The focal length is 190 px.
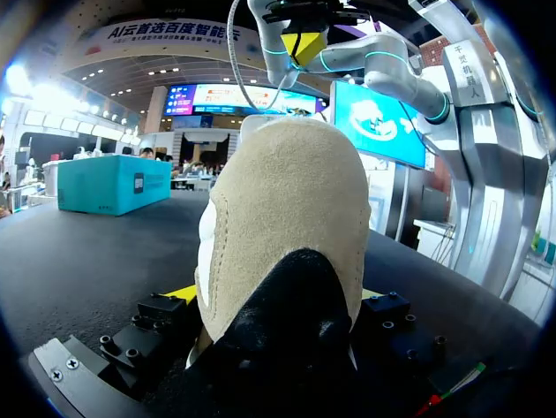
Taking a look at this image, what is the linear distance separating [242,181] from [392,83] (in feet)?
1.580

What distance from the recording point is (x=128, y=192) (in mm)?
348

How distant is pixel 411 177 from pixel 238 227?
2115 millimetres

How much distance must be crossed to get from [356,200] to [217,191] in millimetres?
50

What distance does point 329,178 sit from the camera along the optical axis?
61mm

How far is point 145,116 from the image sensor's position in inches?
205.62

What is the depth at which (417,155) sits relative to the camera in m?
1.456

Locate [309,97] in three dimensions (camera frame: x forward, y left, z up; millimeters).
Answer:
(5883, -1149, 4054)

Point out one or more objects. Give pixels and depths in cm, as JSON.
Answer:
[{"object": "shoe", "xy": [285, 218], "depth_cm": 5.8}]

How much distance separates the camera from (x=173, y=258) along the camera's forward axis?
19.7 centimetres

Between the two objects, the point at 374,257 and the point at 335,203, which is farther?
the point at 374,257

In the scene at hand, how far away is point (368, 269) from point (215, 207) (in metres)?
0.233

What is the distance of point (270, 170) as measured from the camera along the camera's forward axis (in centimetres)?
6.0

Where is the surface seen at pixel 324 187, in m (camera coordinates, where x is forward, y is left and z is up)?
(0.061, -0.015, 0.007)

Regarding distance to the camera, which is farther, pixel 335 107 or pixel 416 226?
pixel 416 226

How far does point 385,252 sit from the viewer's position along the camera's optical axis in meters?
0.297

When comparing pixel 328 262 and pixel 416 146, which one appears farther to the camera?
pixel 416 146

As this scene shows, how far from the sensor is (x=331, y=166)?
0.203 ft
